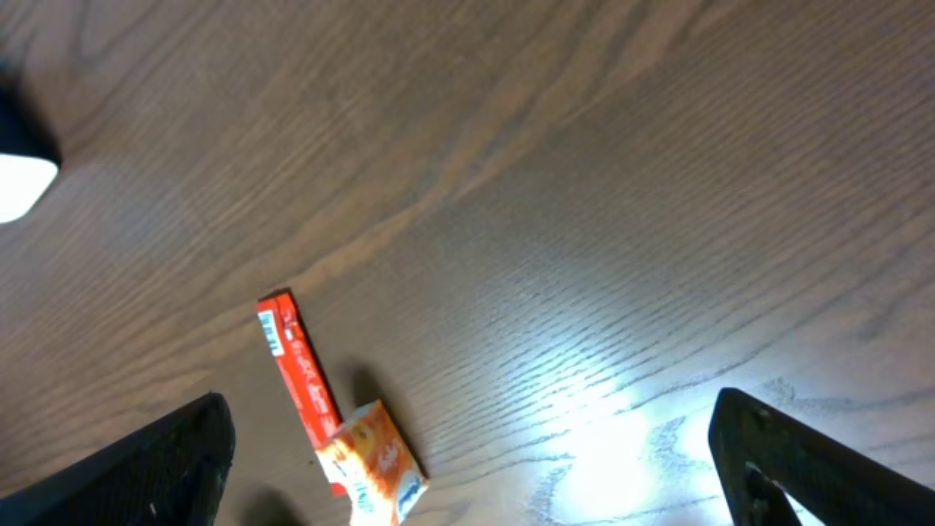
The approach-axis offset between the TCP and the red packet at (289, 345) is 209 mm.
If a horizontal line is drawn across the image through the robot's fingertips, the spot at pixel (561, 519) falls below it.
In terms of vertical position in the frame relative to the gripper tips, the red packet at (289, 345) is further up.
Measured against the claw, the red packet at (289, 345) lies left.
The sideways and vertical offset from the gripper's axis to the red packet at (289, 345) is 125 mm left and 124 mm down.
